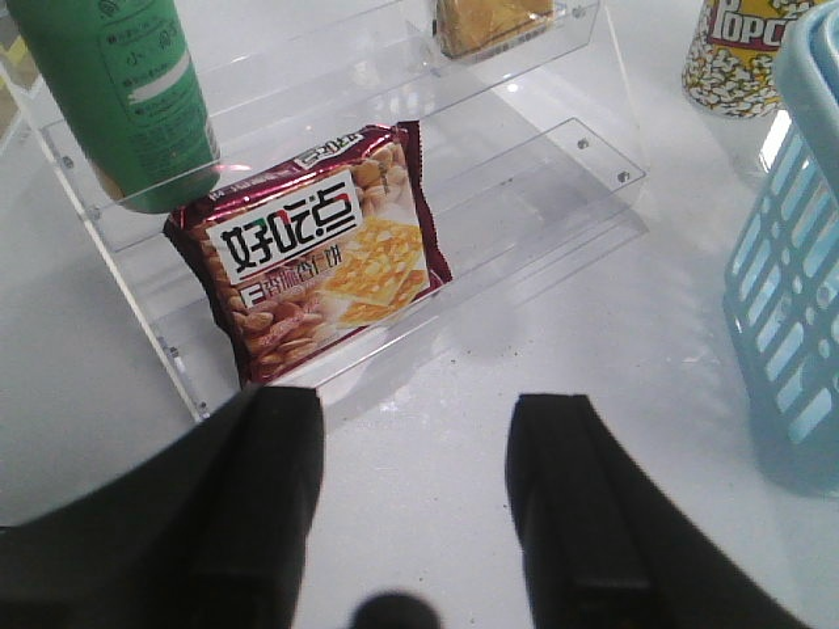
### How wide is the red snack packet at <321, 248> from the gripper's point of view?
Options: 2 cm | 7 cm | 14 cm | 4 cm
14 cm

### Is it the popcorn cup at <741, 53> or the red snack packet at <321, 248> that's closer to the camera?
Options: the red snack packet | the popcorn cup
the red snack packet

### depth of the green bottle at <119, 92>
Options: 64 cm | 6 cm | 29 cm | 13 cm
29 cm

